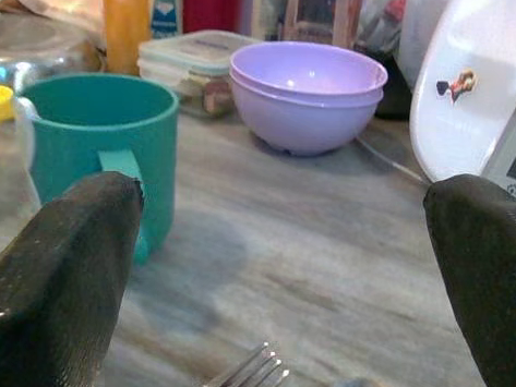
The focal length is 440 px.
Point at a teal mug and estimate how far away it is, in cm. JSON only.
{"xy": [85, 129], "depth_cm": 19.1}
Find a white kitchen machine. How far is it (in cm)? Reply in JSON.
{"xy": [513, 97], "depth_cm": 32.2}
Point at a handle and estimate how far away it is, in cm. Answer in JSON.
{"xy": [115, 161], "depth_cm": 19.2}
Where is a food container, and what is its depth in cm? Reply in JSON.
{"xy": [190, 63], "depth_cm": 42.2}
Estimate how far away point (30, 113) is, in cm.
19.0
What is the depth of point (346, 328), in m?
0.231
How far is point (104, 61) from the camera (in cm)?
48.7
